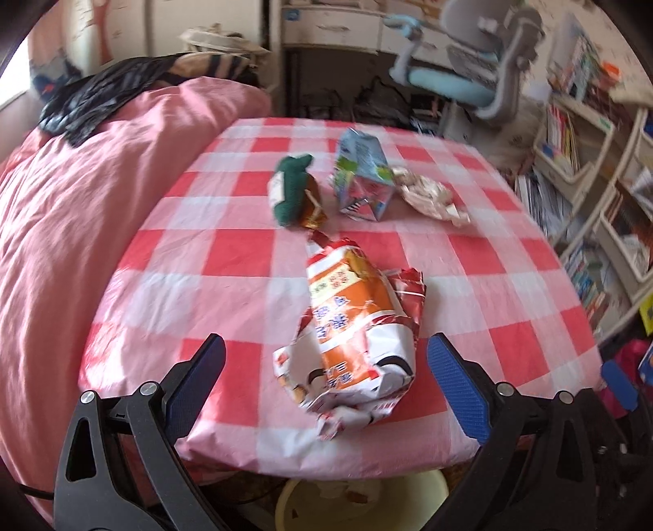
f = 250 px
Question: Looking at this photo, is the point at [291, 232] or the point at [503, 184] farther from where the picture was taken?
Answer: the point at [503, 184]

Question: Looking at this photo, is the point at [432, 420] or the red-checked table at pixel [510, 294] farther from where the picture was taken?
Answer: the red-checked table at pixel [510, 294]

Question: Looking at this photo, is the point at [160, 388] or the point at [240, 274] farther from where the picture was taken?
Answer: the point at [240, 274]

